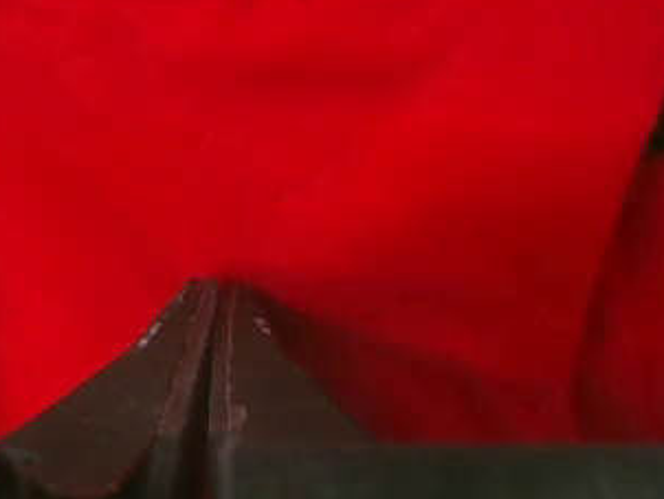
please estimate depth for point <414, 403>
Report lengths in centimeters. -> Point <414, 403> is at a depth of 13.8 cm.
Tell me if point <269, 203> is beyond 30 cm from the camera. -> No.
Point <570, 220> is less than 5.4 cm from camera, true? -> No.
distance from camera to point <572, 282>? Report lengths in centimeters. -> Point <572, 282> lies at roughly 12.7 cm from the camera.
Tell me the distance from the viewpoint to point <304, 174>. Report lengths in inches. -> The depth of point <304, 174> is 5.5 in.
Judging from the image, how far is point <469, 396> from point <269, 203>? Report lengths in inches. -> distance from point <469, 396> to point <269, 203> is roughly 1.8 in
